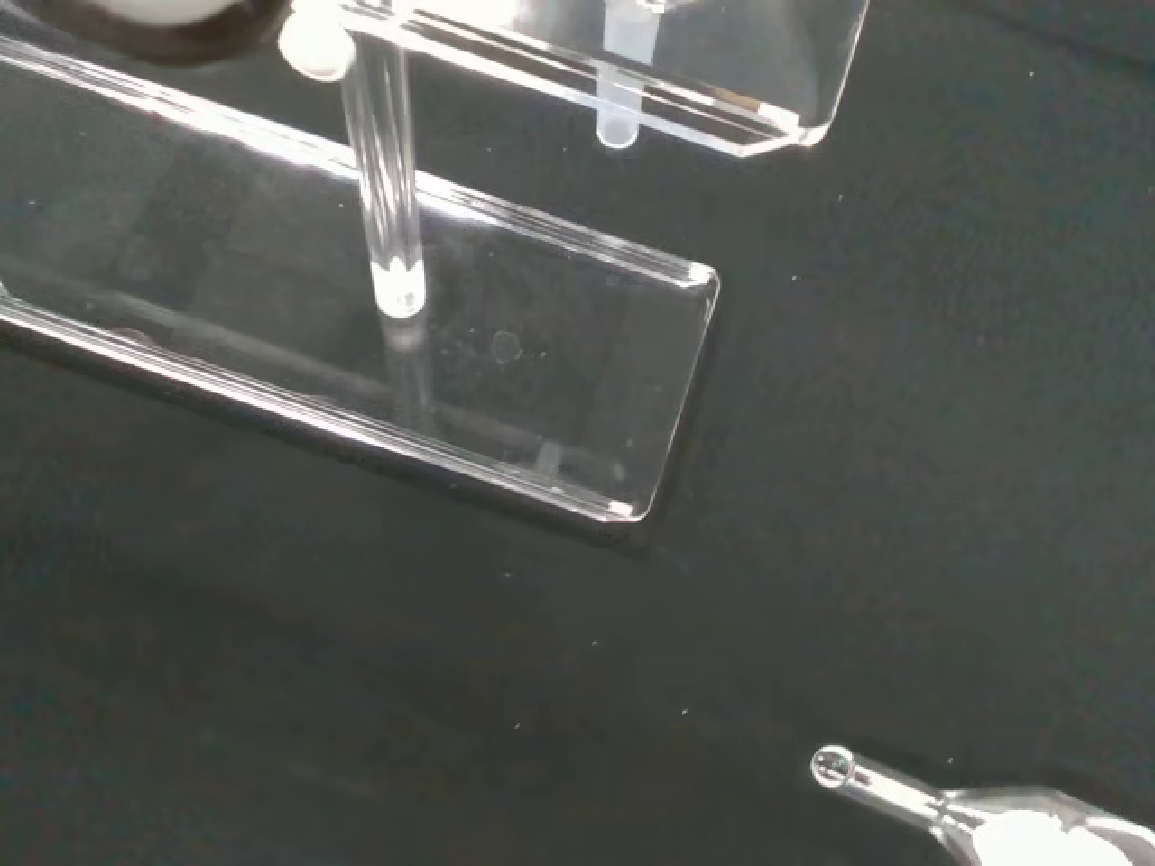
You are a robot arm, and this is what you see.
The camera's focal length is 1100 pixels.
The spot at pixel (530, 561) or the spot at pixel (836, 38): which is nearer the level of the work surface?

spot at pixel (530, 561)

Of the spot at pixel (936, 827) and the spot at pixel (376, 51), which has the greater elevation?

spot at pixel (376, 51)

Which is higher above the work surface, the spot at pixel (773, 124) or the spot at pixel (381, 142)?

spot at pixel (773, 124)

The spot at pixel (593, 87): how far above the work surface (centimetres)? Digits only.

18.2

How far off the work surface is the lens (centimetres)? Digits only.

33.1

